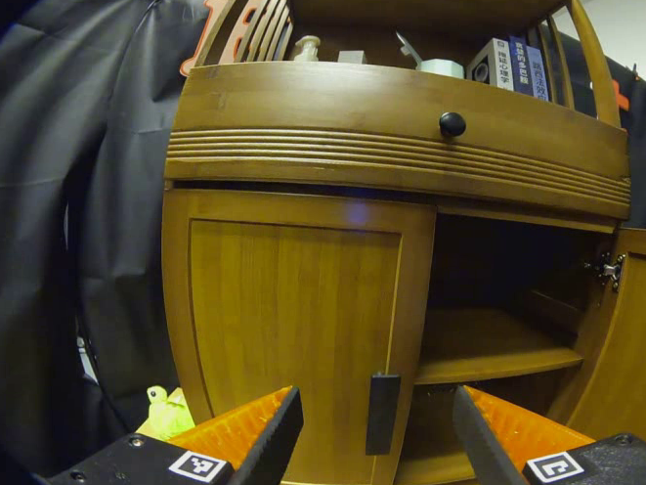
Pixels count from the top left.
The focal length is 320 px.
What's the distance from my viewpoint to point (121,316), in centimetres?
62.2
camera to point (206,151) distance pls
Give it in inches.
10.9
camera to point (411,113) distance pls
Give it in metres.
0.267
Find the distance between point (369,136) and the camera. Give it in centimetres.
27.1
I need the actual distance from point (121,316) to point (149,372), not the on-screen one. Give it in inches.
7.6
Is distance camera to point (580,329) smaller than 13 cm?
no
